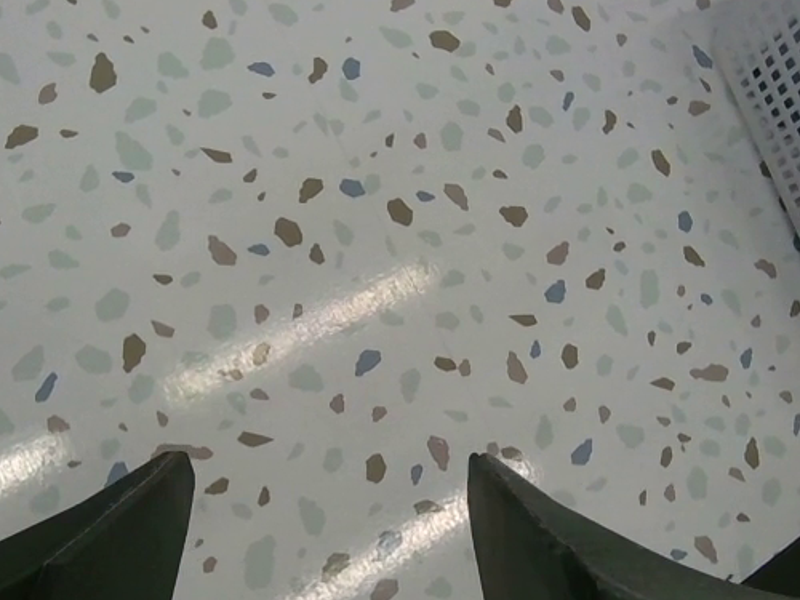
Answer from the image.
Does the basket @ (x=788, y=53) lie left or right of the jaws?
right

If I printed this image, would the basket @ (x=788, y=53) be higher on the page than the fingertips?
yes

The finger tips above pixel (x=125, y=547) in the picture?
yes

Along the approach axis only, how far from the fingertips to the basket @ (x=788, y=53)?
33.3 centimeters

